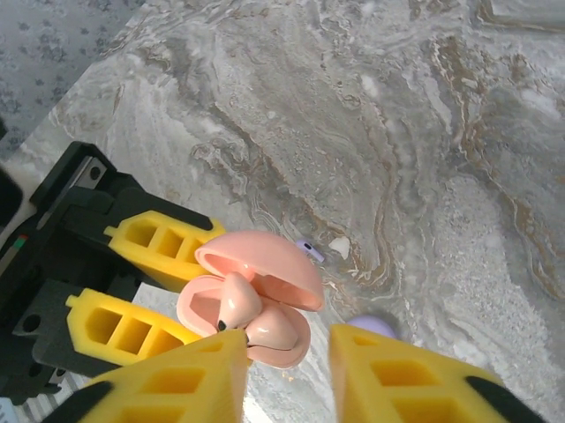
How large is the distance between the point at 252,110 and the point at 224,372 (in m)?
0.382

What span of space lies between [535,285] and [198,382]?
0.943 feet

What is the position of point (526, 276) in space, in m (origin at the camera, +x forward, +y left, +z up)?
(0.268, -0.190, -0.051)

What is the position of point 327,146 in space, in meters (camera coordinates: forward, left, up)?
(0.365, -0.045, 0.068)

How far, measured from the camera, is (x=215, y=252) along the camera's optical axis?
0.114m

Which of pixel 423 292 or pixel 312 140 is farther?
pixel 312 140

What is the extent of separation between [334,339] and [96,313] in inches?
3.49

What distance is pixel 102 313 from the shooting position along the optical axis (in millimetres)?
124

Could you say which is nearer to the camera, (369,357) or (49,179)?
(369,357)

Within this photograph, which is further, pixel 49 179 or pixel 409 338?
pixel 409 338

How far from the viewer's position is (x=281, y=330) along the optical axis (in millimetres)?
113

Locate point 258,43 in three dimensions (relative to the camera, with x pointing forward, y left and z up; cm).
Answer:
(44.8, 3.4, 21.9)

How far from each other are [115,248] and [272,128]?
294 mm

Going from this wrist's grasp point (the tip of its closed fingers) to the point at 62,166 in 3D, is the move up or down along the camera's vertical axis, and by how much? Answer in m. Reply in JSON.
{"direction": "up", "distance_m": 0.054}

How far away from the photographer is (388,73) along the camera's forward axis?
0.368m

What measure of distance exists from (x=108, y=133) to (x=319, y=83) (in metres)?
0.311

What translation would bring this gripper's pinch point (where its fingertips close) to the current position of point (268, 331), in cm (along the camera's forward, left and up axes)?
(1.8, 0.6, -0.4)

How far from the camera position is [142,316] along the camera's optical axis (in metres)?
0.123

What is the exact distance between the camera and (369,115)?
0.360m

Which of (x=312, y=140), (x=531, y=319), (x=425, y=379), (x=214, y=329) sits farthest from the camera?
(x=312, y=140)

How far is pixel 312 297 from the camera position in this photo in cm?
11.7

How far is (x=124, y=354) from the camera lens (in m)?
0.118

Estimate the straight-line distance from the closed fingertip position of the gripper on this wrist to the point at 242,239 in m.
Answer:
0.038

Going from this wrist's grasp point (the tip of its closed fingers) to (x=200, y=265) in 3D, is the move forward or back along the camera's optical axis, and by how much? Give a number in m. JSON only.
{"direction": "forward", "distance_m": 0.037}

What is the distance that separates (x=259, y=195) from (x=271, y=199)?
1.6 centimetres

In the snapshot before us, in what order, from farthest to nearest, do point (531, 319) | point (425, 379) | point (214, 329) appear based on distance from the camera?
point (531, 319), point (214, 329), point (425, 379)

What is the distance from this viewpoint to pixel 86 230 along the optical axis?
0.131 meters
